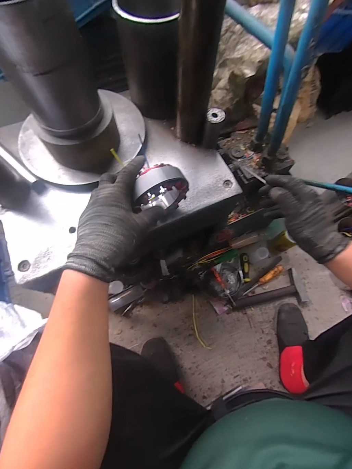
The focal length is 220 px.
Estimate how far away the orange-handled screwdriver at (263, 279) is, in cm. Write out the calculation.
Edges: (243, 296), (282, 265)
Physical size across the view ≈ 18.6 cm
Size in the image = √((282 − 243)² + (296 − 265)²) = 50 px
Depth = focal length × physical size ÷ size in the image = 220 × 18.6 ÷ 50 = 81.8 cm
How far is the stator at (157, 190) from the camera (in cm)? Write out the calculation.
Edges: (134, 188), (188, 188)
Physical size across the view ≈ 9.2 cm
Size in the image = 188 − 134 = 54 px
Depth = focal length × physical size ÷ size in the image = 220 × 9.2 ÷ 54 = 37.5 cm
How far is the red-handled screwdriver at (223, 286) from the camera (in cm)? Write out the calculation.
Edges: (212, 268), (234, 305)
Physical size across the view ≈ 15.4 cm
Size in the image = √((234 − 212)² + (305 − 268)²) = 43 px
Depth = focal length × physical size ÷ size in the image = 220 × 15.4 ÷ 43 = 78.8 cm
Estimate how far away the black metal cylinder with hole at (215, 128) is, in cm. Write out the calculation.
Edges: (217, 108), (210, 149)
Physical size across the view ≈ 8.9 cm
Size in the image = √((217 − 210)² + (149 − 108)²) = 42 px
Depth = focal length × physical size ÷ size in the image = 220 × 8.9 ÷ 42 = 46.6 cm
